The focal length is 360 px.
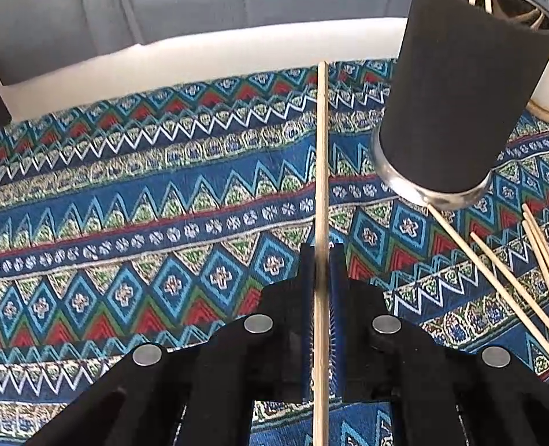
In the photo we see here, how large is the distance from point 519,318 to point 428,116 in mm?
166

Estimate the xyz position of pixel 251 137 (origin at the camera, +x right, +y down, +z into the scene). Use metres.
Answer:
(-0.021, -0.077, 0.315)

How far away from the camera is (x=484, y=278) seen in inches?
9.21

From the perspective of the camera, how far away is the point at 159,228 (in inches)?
10.49

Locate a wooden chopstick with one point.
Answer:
(320,159)

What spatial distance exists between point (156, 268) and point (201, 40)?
325mm

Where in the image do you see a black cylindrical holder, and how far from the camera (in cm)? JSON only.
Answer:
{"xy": [464, 91], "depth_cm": 18.7}

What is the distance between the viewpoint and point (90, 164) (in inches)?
11.96

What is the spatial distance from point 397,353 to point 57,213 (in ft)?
0.981

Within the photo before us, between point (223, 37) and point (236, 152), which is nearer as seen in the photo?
point (236, 152)

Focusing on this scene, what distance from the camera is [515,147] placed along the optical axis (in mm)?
307

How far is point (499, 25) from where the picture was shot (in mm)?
142

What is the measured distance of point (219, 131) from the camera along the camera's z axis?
32.3 cm

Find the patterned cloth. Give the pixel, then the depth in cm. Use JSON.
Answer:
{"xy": [117, 241], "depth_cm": 26.0}

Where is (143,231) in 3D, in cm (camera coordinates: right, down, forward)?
(-10.2, 0.9, 26.5)

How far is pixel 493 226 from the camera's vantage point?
0.258m

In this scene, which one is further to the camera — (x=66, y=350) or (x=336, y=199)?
(x=336, y=199)

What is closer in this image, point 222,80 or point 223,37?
point 222,80

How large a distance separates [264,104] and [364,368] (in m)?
0.306

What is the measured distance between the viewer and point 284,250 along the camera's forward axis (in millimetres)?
254
